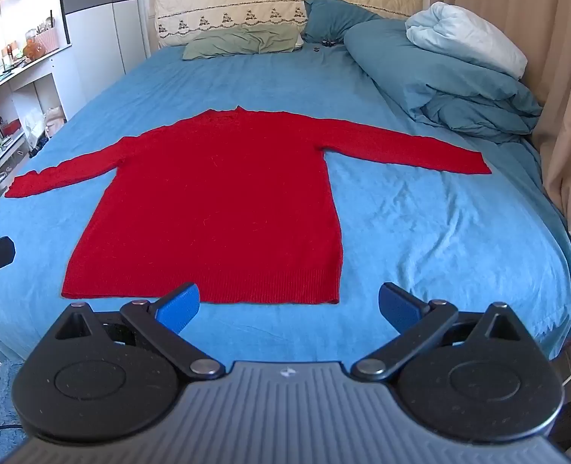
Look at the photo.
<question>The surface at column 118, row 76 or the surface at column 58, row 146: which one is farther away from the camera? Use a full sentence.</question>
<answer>Checking the surface at column 118, row 76 against the surface at column 58, row 146, the farther from the camera turns out to be the surface at column 118, row 76.</answer>
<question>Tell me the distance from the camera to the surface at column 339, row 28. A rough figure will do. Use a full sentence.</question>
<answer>Measured from the camera, the surface at column 339, row 28 is 131 cm away.</answer>
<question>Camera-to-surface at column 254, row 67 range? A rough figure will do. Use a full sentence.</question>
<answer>The camera's distance to the surface at column 254, row 67 comes out to 119 cm.</answer>
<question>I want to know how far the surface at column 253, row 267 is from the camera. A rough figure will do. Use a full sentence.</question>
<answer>Along the camera's viewing axis, the surface at column 253, row 267 is 39 cm out.</answer>
